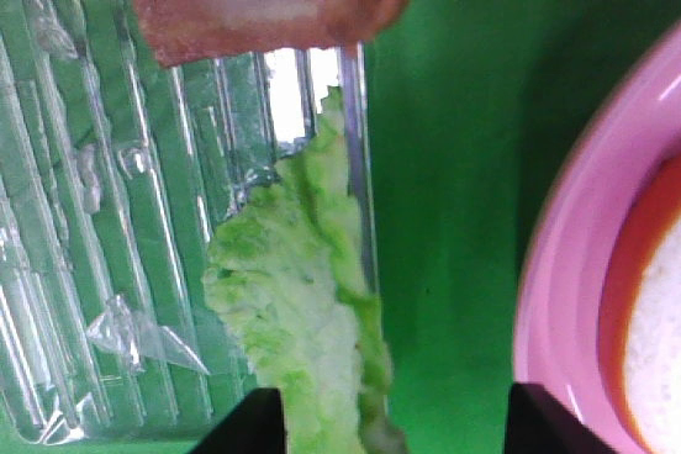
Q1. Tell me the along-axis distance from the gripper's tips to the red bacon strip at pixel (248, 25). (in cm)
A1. 5.9 cm along the approach axis.

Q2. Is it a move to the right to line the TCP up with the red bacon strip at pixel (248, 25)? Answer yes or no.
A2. no

